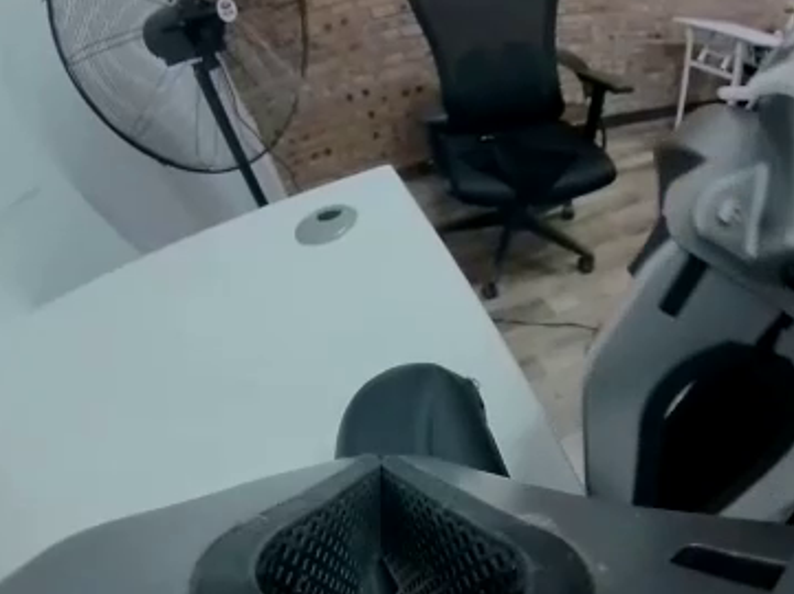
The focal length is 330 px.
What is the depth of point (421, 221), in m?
0.29
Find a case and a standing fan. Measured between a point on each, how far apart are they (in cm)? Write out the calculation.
Case: at (418, 412), depth ≈ 13.7 cm
Standing fan: at (177, 34), depth ≈ 59.8 cm
Offset across the image ≈ 82.2 cm
Depth offset = 59.8 - 13.7 = 46.1 cm
Distance = sqrt(offset across the image^2 + depth offset^2) = sqrt(82.2^2 + 46.1^2) = 94.2 cm
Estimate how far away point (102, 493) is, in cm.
17.8
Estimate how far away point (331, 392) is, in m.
0.20
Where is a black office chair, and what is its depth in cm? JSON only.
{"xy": [506, 89], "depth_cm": 100.1}
